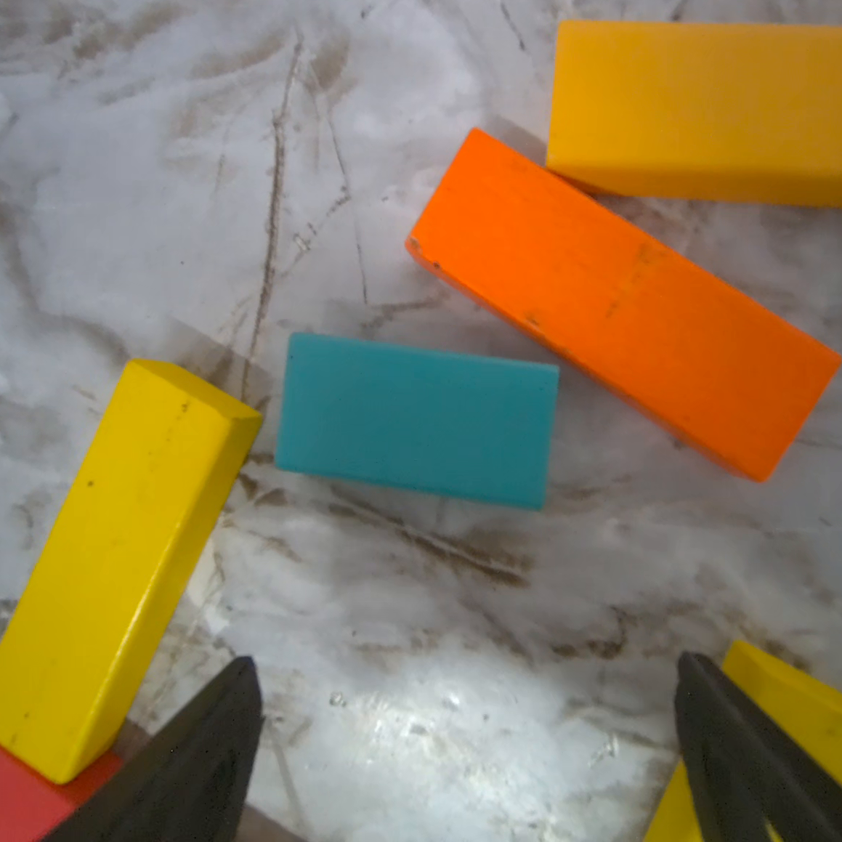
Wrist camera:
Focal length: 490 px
the teal block length estimate: 2.3 inches.
camera depth of the orange bar at <622, 303>: 4.0 inches.
d(the teal block at <417, 418>, the orange bar at <622, 303>): 1.9 inches.
the loose yellow bar at <823, 724> z distance from camera: 3.7 inches.
